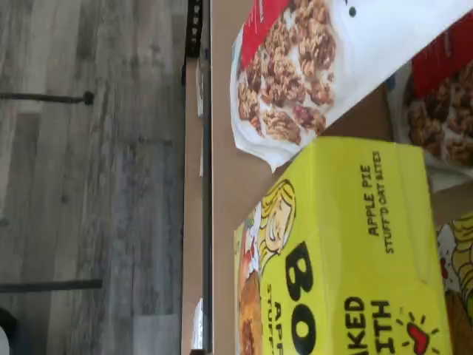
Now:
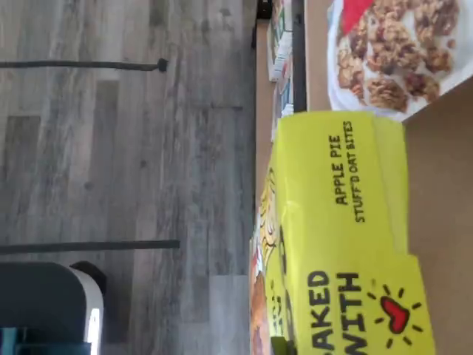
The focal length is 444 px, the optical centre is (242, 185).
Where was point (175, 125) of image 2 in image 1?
[101, 159]
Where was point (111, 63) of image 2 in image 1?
[33, 95]
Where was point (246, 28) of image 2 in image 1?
[175, 64]
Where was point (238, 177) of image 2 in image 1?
[166, 212]
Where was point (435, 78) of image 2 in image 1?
[321, 110]
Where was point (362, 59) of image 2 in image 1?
[257, 92]
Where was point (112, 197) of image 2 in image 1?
[29, 235]
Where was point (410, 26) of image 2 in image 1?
[295, 61]
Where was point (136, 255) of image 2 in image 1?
[53, 297]
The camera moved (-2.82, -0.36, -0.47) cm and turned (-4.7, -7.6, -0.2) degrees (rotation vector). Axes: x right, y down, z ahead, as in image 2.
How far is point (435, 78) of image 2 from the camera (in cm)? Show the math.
Same point in image 1: (321, 110)
Lens distortion: small
Corrected for the turn = (321, 110) rotated by (4.7, 7.6, 0.2) degrees = (386, 69)
Disparity in x = 386 - 435 = -49 px
Pixels from centre = 386 - 242 = 144 px
Depth = (focal length · move right - pixels from centre · move ahead) / disparity = (444 · (-2.82) - 144 · (-0.47)) / (-49) = (-1252.08 - (-67.68)) / (-49) = -1184.4 / (-49) = 24.2 cm
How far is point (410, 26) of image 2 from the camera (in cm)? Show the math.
Same point in image 1: (295, 61)
Lens distortion: small
Corrected for the turn = (295, 61) rotated by (4.7, 7.6, 0.2) degrees = (359, 17)
Disparity in x = 359 - 410 = -51 px
Pixels from centre = 359 - 242 = 117 px
Depth = (focal length · move right - pixels from centre · move ahead) / disparity = (444 · (-2.82) - 117 · (-0.47)) / (-51) = (-1252.08 - (-54.99)) / (-51) = -1197.09 / (-51) = 23.5 cm
